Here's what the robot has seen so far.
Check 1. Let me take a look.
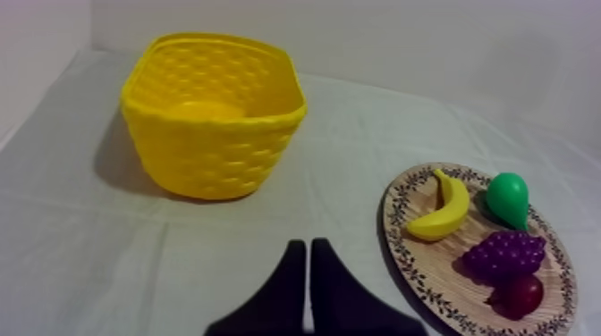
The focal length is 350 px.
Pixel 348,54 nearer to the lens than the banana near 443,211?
nope
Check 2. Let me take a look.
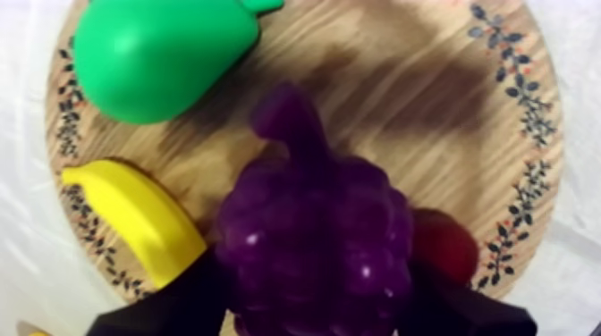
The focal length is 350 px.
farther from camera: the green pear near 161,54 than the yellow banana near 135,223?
nope
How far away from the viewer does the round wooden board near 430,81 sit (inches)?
6.2 inches
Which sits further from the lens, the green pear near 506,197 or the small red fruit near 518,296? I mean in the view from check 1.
the green pear
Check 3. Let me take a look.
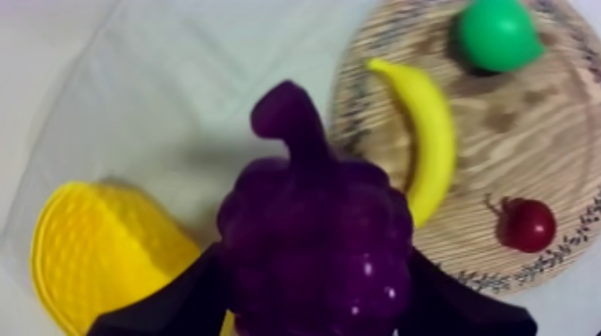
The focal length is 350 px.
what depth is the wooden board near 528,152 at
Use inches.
11.3 inches
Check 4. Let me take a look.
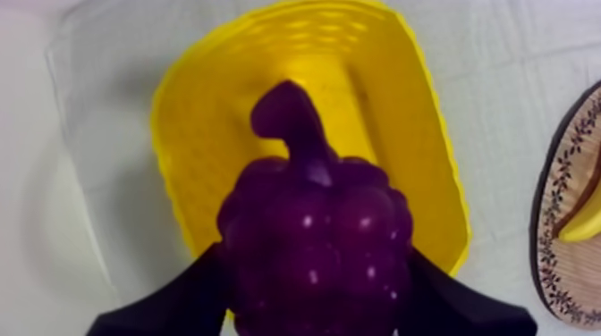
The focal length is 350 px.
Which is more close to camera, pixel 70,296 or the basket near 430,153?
the basket near 430,153
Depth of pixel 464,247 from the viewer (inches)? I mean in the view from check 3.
12.1 inches
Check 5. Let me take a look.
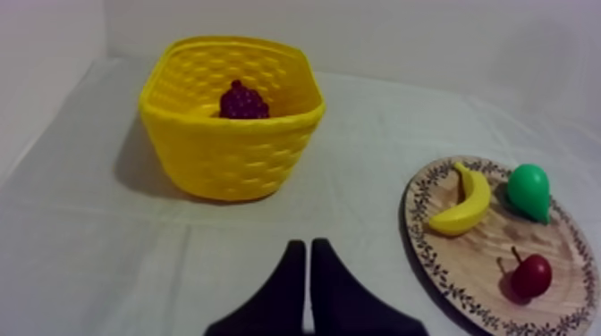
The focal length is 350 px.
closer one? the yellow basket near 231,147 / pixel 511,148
the yellow basket near 231,147
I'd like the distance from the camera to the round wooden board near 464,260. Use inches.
14.1 inches
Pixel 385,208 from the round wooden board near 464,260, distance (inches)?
4.6 inches
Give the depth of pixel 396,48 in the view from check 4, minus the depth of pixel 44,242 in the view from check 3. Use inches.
-3.0 inches
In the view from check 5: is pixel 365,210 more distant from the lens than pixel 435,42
nope
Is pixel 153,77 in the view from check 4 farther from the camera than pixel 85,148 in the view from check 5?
nope
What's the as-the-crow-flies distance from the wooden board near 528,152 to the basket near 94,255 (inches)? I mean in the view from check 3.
20.4 inches
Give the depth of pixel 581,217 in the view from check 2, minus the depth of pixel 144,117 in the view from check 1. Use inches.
-4.6 inches
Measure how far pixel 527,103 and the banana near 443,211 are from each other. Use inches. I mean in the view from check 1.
24.1 inches
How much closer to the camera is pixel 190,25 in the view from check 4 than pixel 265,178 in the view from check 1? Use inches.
2.3 inches
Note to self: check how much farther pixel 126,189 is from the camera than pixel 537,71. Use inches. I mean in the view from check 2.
1.5 inches
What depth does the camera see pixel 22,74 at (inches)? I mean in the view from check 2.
7.6 inches
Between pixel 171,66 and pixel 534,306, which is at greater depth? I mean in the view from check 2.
pixel 534,306
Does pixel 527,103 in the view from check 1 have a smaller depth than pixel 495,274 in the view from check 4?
nope
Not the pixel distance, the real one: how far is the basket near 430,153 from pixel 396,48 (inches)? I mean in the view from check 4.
3.0 inches
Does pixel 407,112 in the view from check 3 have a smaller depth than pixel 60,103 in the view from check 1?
yep
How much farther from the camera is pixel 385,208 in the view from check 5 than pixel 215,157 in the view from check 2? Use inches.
8.8 inches
